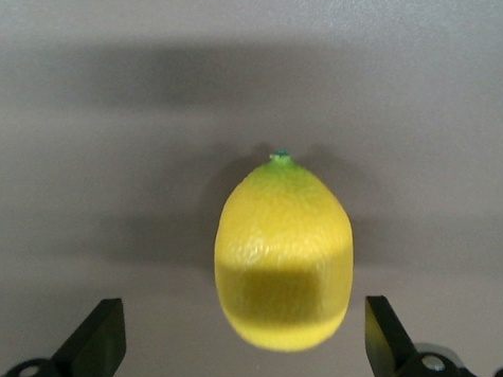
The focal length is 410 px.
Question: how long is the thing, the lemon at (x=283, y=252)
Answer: The physical length of the lemon at (x=283, y=252) comes to roughly 87 mm.

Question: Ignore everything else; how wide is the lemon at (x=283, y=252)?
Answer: The lemon at (x=283, y=252) is roughly 58 mm across.

